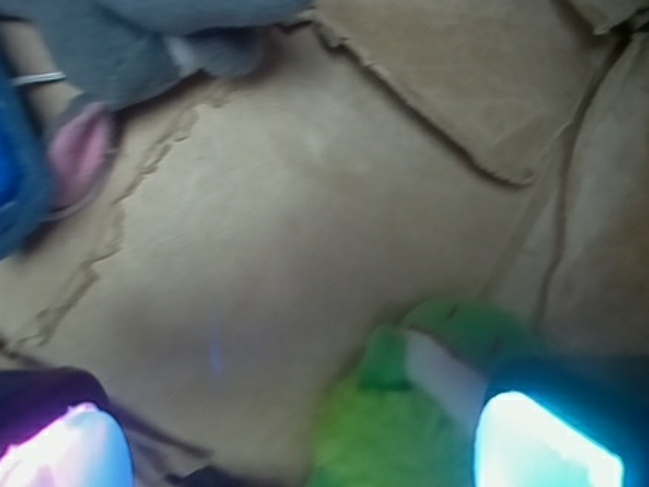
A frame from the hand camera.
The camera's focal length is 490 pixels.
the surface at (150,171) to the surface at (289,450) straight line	78 mm
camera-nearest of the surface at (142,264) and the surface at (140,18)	The surface at (140,18)
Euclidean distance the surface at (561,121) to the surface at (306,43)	72 mm
